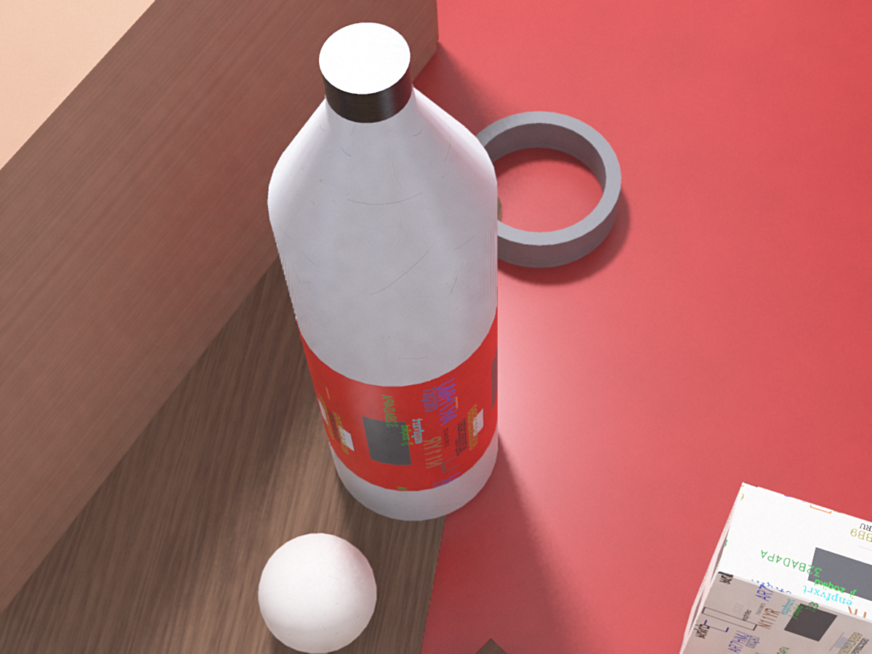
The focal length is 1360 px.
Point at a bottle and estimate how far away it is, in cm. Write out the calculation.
Pixel: (393, 280)
Edge pixels: (284, 273), (497, 270)
Apparent size = √((497 − 284)² + (273 − 270)²) = 213 px
Physical size ≈ 8.5 cm
Distance = focal length × physical size ÷ apparent size = 1360 × 8.5 ÷ 213 = 54.3 cm
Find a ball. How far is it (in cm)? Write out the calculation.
Pixel: (317, 593)
Edge pixels: (259, 593), (376, 593)
Apparent size = 376 − 259 = 117 px
Physical size ≈ 5.5 cm
Distance = focal length × physical size ÷ apparent size = 1360 × 5.5 ÷ 117 = 63.9 cm
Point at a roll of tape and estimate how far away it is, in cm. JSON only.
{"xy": [575, 145], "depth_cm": 79.9}
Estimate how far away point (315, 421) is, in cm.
73.2
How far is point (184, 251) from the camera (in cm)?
68.3
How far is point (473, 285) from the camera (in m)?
0.526
